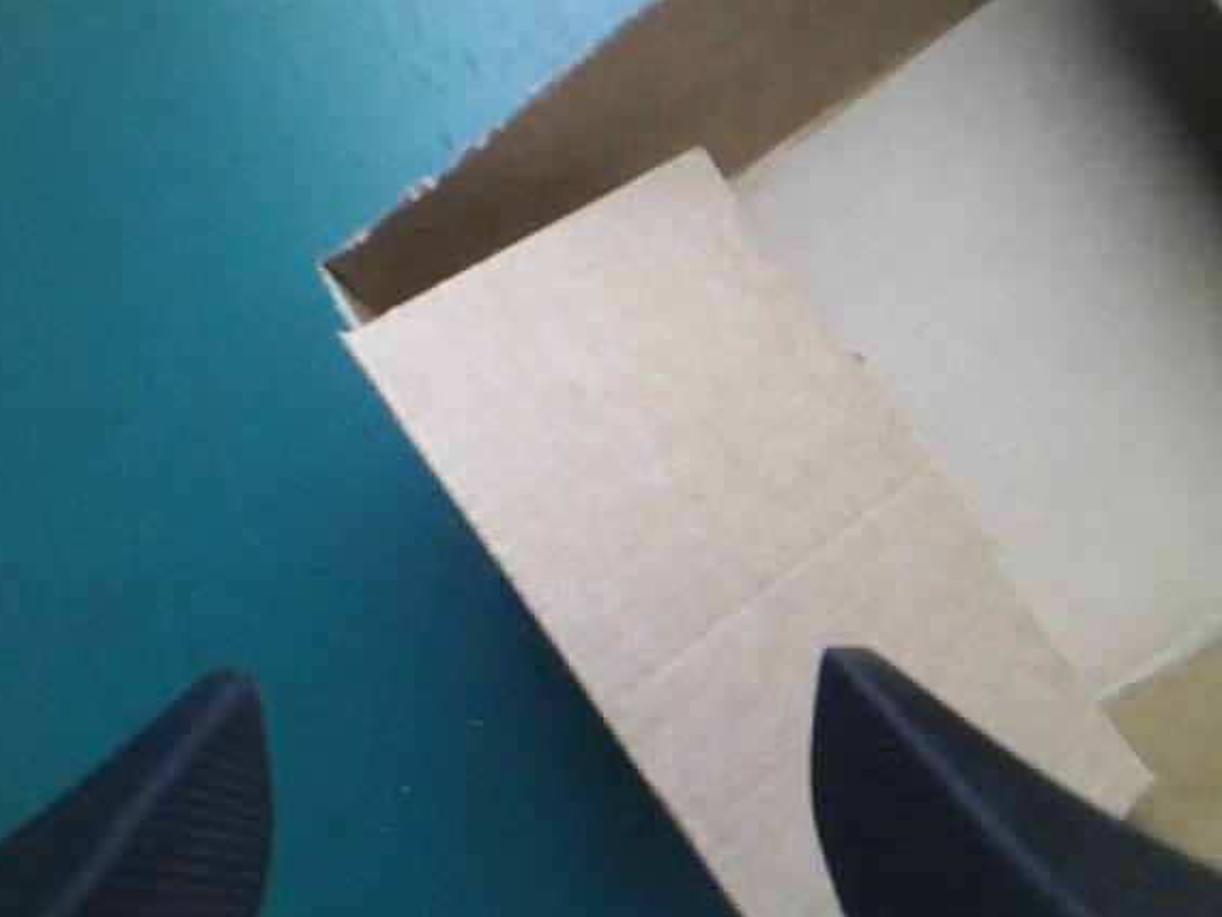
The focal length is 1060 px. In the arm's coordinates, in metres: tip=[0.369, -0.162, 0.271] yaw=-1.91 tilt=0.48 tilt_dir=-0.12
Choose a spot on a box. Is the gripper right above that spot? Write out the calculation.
Box: pixel (799, 340)
Going straight down, the gripper lands at: (587, 667)
Offset right in the picture ≈ 0.048 m
Offset up in the picture ≈ 0.069 m
Picture right, in the arm's axes = (cos(yaw), sin(yaw)) = (cos(-1.91), sin(-1.91)) = (-0.333, -0.943)
Picture up, in the arm's axes = (-sin(yaw), cos(yaw)) = (0.943, -0.333)
Move = offset right * picture right + offset up * picture up = 0.048 * (-0.333, -0.943) + 0.069 * (0.943, -0.333) = (0.049, -0.068) m
New position = tip + move = (0.369, -0.162) + (0.049, -0.068) = (0.418, -0.230) m
Distance to move = sqrt(0.049^2 + (-0.068)^2) = 0.084 m
Lined up (within 0.02 m)? 0.084 >= 0.02, so no
